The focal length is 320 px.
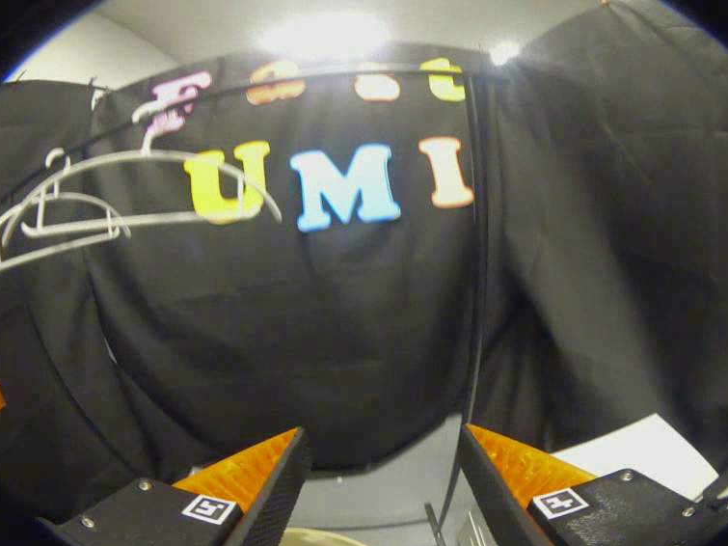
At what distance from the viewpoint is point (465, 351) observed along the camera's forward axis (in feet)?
4.01

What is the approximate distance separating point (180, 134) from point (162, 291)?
2.303 feet

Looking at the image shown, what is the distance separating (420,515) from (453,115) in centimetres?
175.5

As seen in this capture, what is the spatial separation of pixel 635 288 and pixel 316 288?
1.01 m

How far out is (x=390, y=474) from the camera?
992mm

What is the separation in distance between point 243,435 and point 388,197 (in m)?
1.22

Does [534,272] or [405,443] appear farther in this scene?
[405,443]

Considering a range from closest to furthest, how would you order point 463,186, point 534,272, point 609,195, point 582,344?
point 609,195, point 582,344, point 534,272, point 463,186

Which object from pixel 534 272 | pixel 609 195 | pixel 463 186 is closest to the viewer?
pixel 609 195

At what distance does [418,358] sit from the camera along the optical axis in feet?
3.78

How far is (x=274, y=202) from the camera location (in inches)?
40.73

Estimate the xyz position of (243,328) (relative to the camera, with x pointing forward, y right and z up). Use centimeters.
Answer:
(102.5, -43.5, -21.9)

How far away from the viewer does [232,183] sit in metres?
1.02

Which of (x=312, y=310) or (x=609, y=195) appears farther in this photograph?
(x=312, y=310)

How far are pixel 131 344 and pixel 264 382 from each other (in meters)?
0.57

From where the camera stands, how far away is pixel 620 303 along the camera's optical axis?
2.053 feet

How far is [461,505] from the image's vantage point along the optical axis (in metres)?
0.76

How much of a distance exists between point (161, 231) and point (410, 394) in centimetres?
122.7

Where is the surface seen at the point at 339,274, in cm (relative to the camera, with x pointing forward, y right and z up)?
(108.3, -8.6, -0.5)

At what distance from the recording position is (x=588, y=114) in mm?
610

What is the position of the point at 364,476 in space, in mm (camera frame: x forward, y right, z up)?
(994, -9, -932)

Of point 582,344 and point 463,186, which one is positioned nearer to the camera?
point 582,344

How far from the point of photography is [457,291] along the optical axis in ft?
3.79
